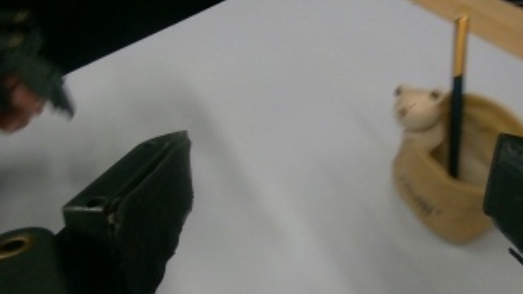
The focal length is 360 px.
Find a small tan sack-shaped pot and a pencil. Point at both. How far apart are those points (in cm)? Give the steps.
Small tan sack-shaped pot: at (443, 197), depth: about 21.5 cm
Pencil: at (460, 22), depth: about 22.9 cm
Gap in the image plane: about 11.0 cm
Depth gap = 22.9 - 21.5 = 1.4 cm
Distance = sqrt(gap in the image plane^2 + depth gap^2) = sqrt(11.0^2 + 1.4^2) = 11.1 cm
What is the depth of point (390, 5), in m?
0.442
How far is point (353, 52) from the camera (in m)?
0.400
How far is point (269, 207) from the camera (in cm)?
29.8
